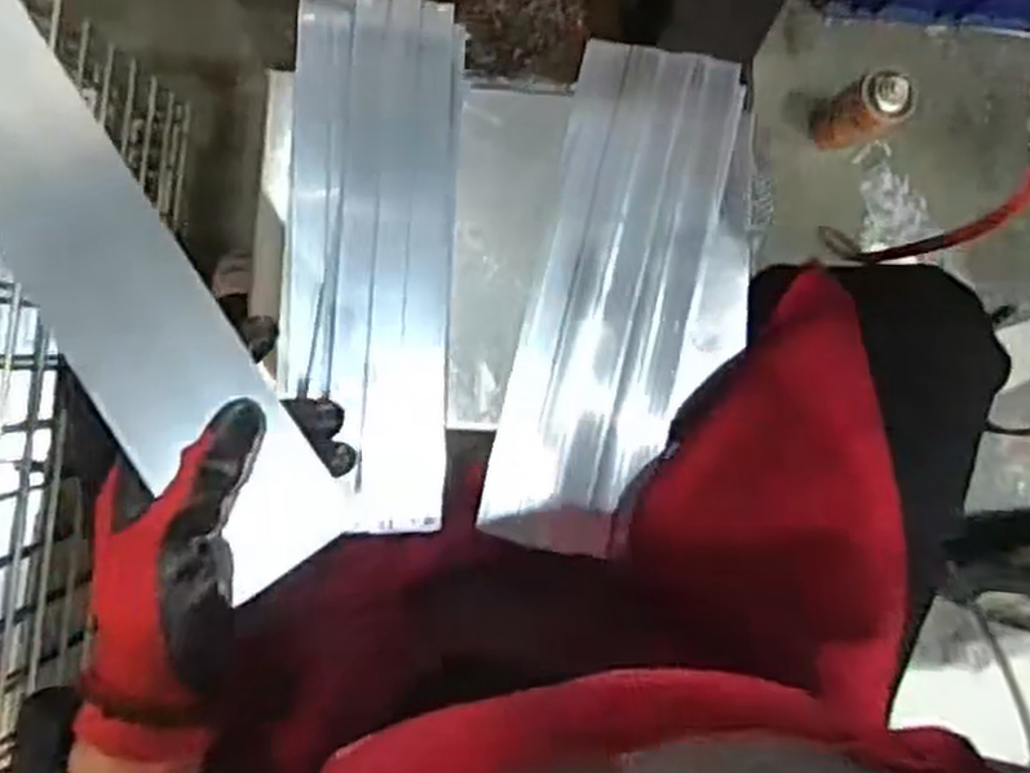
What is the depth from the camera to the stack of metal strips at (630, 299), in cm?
63.3
